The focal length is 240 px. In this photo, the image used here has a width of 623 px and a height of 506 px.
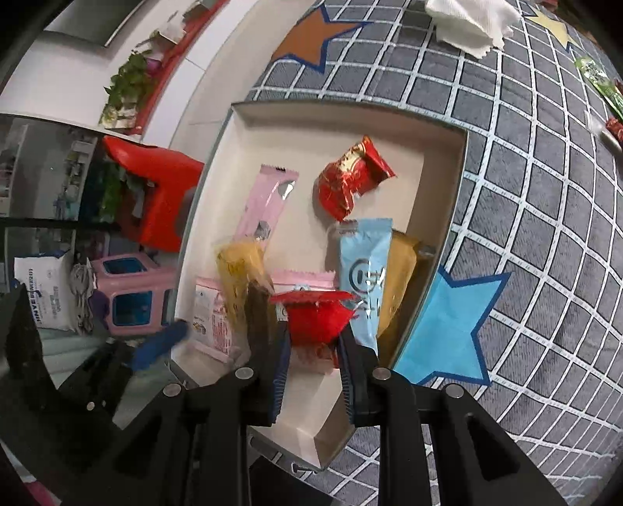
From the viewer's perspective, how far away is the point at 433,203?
152mm

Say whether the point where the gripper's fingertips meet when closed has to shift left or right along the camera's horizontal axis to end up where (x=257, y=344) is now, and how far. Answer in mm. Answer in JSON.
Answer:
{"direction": "left", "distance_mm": 46}

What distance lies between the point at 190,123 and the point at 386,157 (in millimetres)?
1392

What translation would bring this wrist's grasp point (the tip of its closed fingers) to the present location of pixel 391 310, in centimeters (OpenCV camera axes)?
(4.9, -0.6, 2.0)

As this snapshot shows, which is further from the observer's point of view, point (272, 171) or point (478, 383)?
point (272, 171)

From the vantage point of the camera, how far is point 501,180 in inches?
5.18

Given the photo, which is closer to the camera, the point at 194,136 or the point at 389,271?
the point at 389,271

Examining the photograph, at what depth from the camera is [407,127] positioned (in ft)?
0.47

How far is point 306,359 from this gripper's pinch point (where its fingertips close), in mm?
64

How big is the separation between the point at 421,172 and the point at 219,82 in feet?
4.67

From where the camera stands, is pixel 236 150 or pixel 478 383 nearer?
pixel 478 383

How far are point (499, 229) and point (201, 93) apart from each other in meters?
1.55

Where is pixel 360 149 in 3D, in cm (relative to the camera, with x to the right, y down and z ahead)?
(3.1, -7.6, 14.5)

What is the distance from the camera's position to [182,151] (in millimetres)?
1078

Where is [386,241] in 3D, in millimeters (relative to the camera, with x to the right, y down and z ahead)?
(47, -15, 150)

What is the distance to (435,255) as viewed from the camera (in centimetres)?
12.8

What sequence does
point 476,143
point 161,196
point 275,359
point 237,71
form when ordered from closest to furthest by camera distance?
point 275,359, point 476,143, point 161,196, point 237,71

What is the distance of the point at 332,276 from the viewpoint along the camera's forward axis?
0.17 meters

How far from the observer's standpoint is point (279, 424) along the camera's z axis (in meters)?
0.20

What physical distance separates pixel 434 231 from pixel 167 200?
0.86 metres

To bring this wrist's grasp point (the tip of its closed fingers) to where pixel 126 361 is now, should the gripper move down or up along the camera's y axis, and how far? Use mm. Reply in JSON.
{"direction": "down", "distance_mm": 30}

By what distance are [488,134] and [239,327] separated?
266mm

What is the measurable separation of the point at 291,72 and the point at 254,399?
11.18 inches

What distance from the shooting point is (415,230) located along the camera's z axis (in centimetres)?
15.8

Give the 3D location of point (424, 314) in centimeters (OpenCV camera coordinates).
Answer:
(7.9, 3.6, 15.8)

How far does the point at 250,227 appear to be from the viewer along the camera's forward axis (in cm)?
19.5

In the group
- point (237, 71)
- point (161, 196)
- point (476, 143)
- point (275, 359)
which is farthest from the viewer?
point (237, 71)
